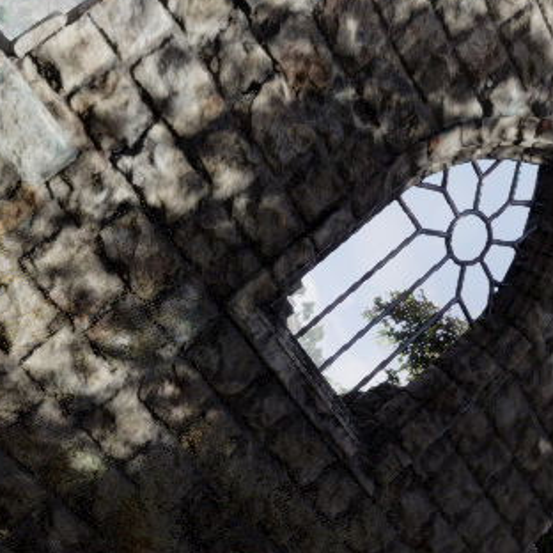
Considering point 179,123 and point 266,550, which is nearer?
point 179,123

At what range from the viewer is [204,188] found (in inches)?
147

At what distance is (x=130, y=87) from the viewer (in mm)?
3454

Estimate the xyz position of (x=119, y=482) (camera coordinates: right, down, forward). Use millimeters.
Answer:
(-1087, 1425, 3818)

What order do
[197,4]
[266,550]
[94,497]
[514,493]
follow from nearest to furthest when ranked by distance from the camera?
1. [197,4]
2. [94,497]
3. [266,550]
4. [514,493]

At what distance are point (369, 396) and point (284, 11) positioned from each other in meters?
5.71

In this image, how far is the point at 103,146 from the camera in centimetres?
345

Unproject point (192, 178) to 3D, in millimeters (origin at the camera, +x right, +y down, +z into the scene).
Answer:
(-552, -632, 3681)

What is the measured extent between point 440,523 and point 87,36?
4.71 meters

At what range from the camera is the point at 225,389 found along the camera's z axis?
401 cm

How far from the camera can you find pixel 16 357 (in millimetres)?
3440

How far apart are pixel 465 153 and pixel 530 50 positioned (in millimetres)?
908

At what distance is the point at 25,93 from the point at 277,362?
2.35 meters

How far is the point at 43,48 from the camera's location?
10.6 feet

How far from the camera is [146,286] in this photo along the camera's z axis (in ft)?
12.1

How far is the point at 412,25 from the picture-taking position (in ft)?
13.5

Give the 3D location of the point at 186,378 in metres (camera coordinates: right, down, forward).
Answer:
(-0.63, 0.71, 3.88)

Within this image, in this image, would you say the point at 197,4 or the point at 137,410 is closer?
the point at 197,4

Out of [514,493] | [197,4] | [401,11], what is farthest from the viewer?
[514,493]

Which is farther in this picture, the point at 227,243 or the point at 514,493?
the point at 514,493

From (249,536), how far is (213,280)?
2.02 meters

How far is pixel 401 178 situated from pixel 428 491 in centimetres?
269

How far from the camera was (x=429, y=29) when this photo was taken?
13.7 feet
